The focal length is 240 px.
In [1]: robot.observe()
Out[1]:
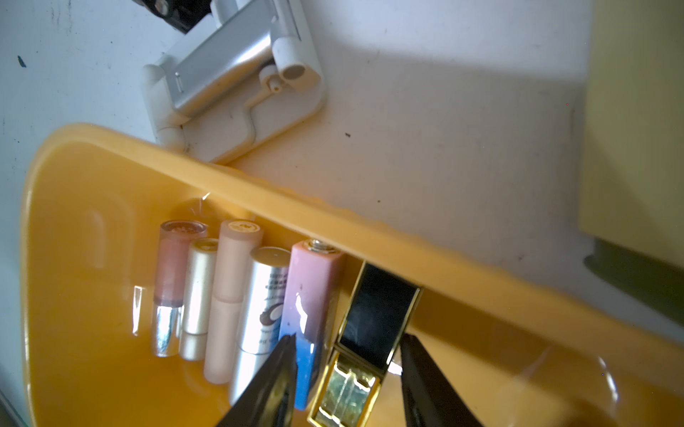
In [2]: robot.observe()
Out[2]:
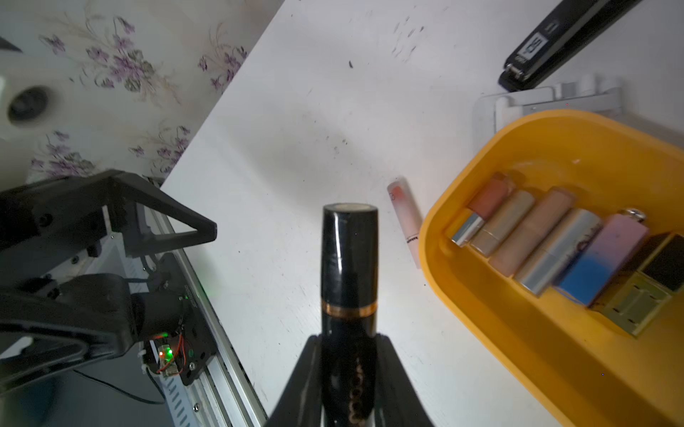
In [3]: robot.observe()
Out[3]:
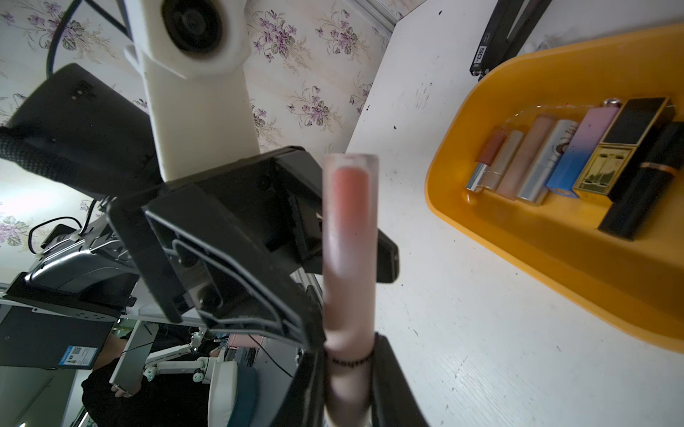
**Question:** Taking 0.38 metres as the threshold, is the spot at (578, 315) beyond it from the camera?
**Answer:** No.

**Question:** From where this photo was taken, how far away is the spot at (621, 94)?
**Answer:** 0.192 metres.

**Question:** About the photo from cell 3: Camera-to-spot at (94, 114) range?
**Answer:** 0.140 metres.

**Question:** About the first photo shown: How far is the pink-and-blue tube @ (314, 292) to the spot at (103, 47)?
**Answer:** 0.219 metres.

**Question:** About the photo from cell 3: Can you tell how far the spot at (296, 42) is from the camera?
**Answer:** 0.681 metres.

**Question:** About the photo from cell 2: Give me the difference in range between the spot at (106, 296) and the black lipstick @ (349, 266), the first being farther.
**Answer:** 0.204 metres.

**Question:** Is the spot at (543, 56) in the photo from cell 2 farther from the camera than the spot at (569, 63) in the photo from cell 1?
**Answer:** Yes.

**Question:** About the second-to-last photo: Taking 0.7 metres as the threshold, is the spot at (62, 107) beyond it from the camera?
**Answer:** No.

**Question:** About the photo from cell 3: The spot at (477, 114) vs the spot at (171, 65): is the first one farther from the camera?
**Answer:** Yes.

